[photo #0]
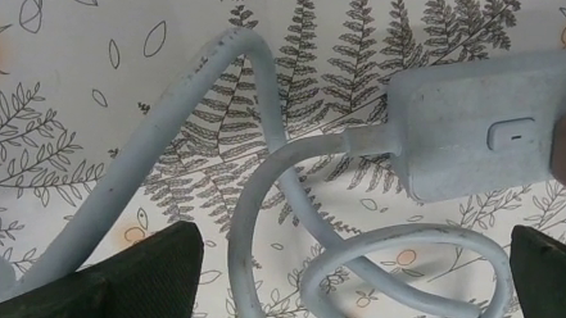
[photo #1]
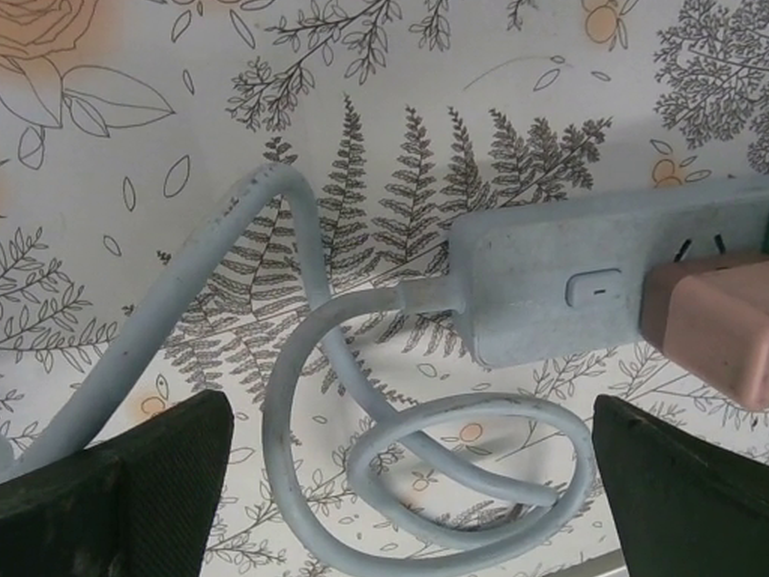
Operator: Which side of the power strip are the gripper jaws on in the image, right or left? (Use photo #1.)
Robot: left
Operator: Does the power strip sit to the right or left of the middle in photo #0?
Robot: right
